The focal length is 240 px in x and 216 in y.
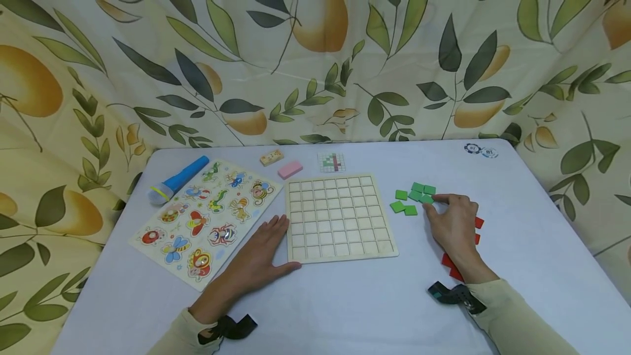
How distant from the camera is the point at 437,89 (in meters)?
0.51

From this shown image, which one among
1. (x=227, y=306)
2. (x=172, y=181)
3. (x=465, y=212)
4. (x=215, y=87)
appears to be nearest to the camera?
(x=227, y=306)

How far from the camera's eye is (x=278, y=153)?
2.100 feet

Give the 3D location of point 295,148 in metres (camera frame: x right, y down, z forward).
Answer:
(-0.028, -0.091, 0.659)

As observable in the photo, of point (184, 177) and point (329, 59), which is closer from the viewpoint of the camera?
point (329, 59)

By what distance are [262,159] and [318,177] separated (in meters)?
0.16

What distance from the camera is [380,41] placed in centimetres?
43.1

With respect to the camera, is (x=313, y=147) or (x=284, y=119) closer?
(x=284, y=119)

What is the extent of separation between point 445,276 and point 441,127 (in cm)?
39.8

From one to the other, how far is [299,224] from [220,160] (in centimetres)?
30.1

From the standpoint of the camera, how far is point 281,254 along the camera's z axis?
48.8 cm

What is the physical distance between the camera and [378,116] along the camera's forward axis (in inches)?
22.78

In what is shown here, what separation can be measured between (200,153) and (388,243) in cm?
55.3

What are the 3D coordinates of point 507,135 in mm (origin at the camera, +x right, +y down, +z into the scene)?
(560, -130, 655)

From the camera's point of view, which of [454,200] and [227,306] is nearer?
[227,306]

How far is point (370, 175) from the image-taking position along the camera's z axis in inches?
23.43

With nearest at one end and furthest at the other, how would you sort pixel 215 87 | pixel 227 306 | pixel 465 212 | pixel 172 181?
1. pixel 227 306
2. pixel 465 212
3. pixel 215 87
4. pixel 172 181

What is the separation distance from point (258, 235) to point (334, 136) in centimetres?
35.1

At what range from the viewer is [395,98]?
0.53 metres

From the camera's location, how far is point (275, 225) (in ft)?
1.68

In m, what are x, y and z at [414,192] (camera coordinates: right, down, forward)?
(0.257, 0.039, 0.555)

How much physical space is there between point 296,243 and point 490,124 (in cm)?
59.3

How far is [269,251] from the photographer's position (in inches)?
17.66
